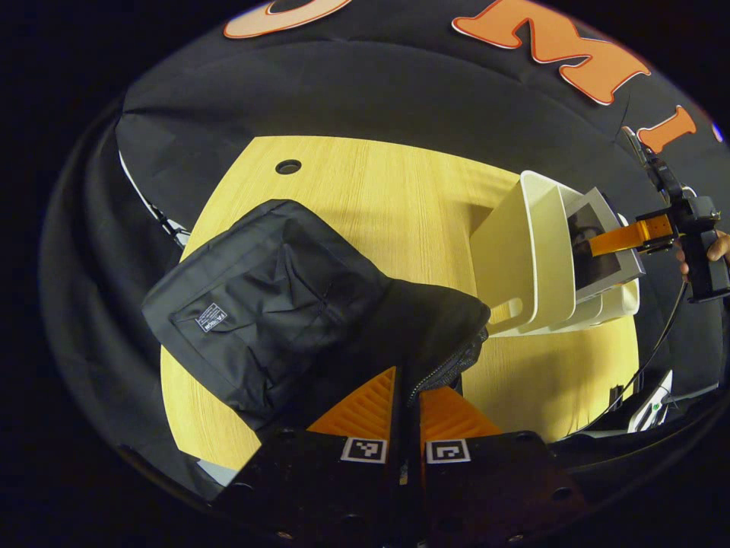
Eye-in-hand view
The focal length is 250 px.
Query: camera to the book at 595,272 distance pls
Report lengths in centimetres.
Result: roughly 25 centimeters
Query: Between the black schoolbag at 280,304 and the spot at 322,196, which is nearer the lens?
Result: the black schoolbag at 280,304
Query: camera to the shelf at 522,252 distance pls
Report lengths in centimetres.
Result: roughly 28 centimeters
